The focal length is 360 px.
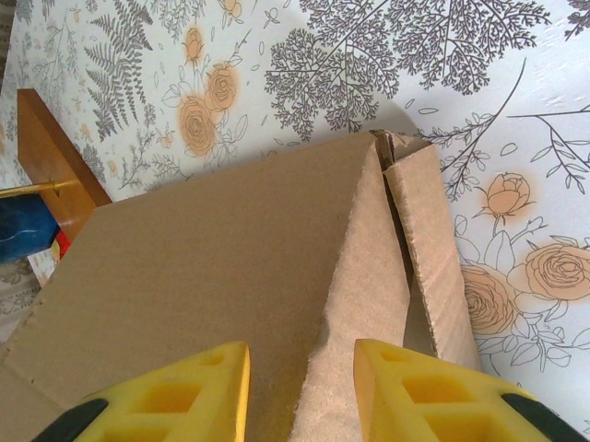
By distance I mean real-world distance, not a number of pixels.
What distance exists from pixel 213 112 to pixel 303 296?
19.1 centimetres

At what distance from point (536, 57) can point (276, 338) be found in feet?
0.469

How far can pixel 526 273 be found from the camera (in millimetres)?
161

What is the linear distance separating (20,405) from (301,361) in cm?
18.9

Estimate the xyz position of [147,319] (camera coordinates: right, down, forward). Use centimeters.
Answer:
(-6.6, 4.3, 15.7)

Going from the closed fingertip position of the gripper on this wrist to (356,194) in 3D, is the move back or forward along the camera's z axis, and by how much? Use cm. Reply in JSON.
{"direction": "forward", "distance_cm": 2.4}

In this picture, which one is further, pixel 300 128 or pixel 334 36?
pixel 300 128

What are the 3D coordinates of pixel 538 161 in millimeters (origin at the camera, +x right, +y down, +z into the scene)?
(99, -24, 147)

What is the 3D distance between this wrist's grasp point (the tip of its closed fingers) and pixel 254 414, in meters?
0.020

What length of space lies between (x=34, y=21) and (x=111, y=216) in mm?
294

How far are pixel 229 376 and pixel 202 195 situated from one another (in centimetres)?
12.8

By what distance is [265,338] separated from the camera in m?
0.108

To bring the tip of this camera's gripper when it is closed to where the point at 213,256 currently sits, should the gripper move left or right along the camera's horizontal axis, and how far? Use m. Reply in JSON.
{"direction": "left", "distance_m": 0.036}

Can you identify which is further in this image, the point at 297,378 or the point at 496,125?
the point at 496,125

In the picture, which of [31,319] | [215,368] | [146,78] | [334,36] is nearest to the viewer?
[215,368]

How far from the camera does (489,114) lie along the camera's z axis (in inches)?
6.03

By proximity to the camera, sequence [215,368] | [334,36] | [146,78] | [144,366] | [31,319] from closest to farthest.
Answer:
[215,368]
[144,366]
[334,36]
[31,319]
[146,78]

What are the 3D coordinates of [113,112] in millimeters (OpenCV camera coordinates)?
(-176, -103, 342)

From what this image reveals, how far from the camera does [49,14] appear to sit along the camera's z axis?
36.6 cm

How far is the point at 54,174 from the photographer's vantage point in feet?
1.420

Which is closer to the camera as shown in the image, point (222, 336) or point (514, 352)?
point (222, 336)

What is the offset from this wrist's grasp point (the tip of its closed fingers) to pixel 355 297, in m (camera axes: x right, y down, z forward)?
(0.016, -0.012, 0.015)

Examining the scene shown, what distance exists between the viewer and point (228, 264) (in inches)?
5.51

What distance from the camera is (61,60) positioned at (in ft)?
1.241

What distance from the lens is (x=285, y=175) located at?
14.8 cm

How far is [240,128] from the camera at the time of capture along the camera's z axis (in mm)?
246

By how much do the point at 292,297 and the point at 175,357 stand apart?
5.6cm
